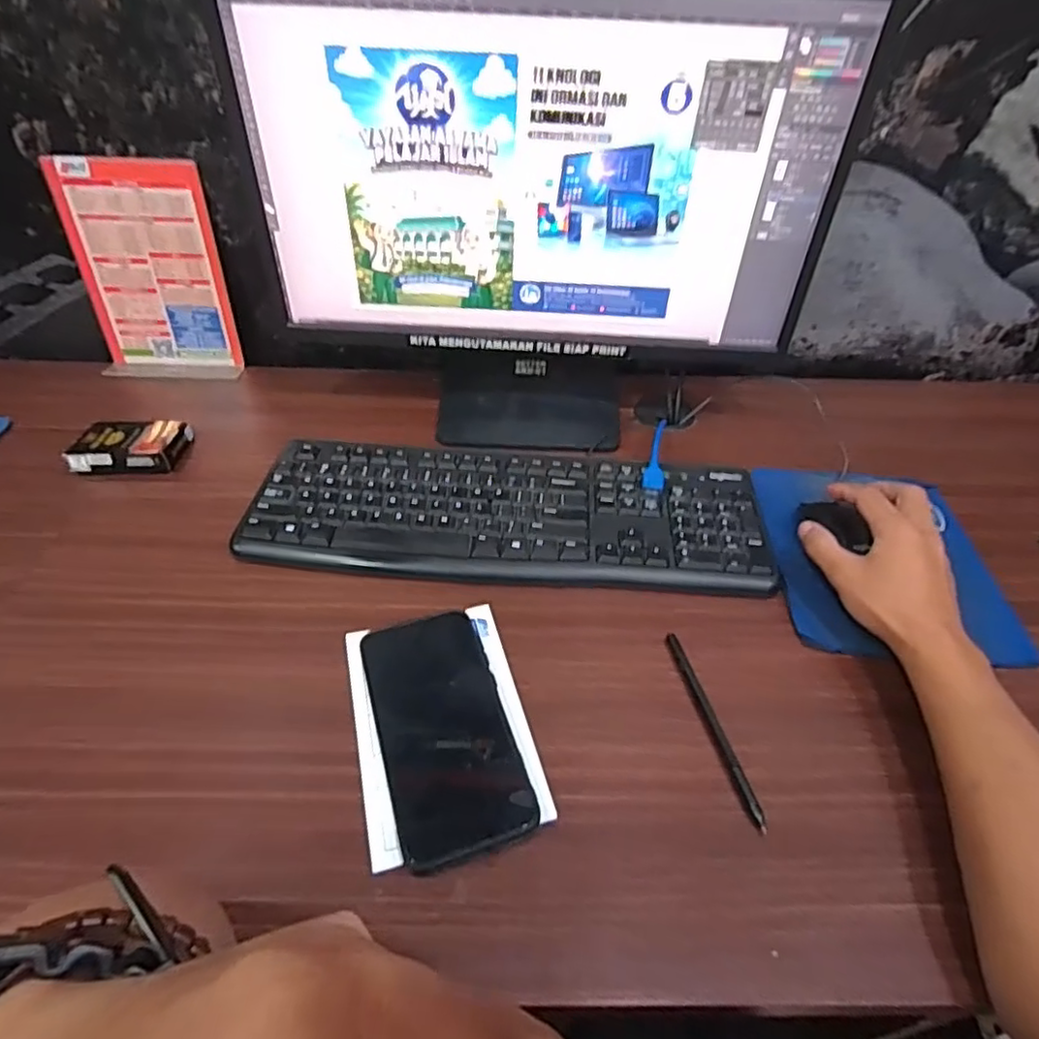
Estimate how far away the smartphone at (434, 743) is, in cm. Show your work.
Edge pixels: (401, 623), (459, 863)
Physical size across the view: about 15.7 cm
Size in pixels = sqrt((459 - 401)^2 + (863 - 623)^2) = 247 px
Focal length: about 620 px
Depth = focal length * physical size / size in pixels = 620 * 15.7 / 247 = 39.4 cm
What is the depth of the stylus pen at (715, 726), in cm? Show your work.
Edge pixels: (667, 635), (764, 834)
Physical size across the view: about 14.5 cm
Size in pixels = sqrt((764 - 667)^2 + (834 - 635)^2) = 221 px
Depth = focal length * physical size / size in pixels = 620 * 14.5 / 221 = 40.7 cm
